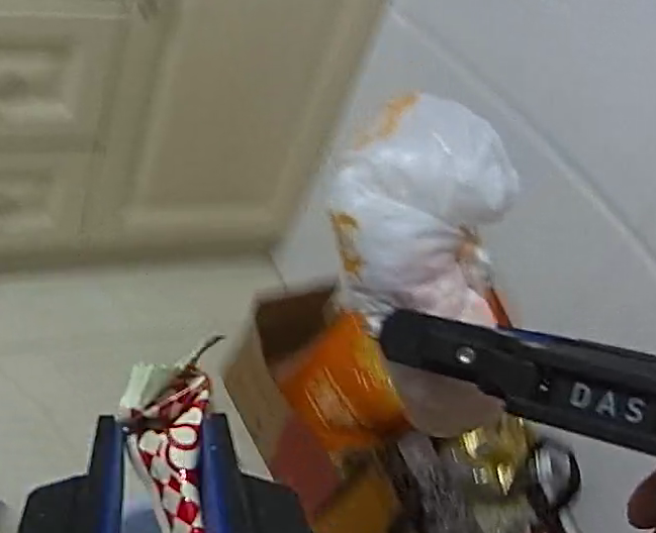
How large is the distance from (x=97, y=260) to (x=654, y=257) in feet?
2.997

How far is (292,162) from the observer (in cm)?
112.6

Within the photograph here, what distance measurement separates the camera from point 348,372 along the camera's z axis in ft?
2.891

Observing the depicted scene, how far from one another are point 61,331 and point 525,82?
829 mm

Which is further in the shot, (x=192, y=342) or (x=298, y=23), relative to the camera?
(x=192, y=342)

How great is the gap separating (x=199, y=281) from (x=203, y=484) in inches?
44.30

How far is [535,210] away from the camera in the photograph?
30.88 inches

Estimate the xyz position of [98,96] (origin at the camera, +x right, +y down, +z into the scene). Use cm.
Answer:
(-32.1, -25.0, 82.9)

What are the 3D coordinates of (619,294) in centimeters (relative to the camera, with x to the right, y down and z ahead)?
(35.5, 3.0, 69.2)

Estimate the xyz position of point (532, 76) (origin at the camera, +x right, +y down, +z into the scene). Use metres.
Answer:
(0.277, -0.240, 0.757)

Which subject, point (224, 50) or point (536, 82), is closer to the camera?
point (536, 82)

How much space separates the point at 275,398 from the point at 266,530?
789 mm

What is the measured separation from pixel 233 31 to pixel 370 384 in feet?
1.779

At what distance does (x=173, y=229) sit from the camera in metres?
1.110

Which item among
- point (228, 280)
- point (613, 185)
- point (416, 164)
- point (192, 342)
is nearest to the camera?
point (416, 164)

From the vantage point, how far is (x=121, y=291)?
3.628 feet

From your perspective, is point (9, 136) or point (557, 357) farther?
point (9, 136)

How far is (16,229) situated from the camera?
0.929 meters

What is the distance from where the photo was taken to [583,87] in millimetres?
698

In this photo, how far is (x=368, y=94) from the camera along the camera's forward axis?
102.3 centimetres

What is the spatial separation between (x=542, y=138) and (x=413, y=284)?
619 mm

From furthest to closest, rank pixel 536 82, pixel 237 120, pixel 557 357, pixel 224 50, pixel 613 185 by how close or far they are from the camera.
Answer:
pixel 237 120
pixel 224 50
pixel 536 82
pixel 613 185
pixel 557 357

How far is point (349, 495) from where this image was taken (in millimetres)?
801
